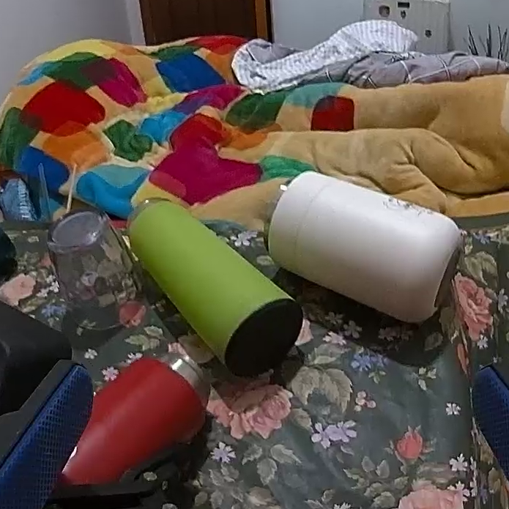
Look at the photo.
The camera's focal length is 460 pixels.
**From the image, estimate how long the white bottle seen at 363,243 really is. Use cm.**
14.0 cm

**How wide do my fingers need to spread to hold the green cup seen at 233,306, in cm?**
5.9 cm

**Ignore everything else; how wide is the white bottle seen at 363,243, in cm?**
7.9 cm

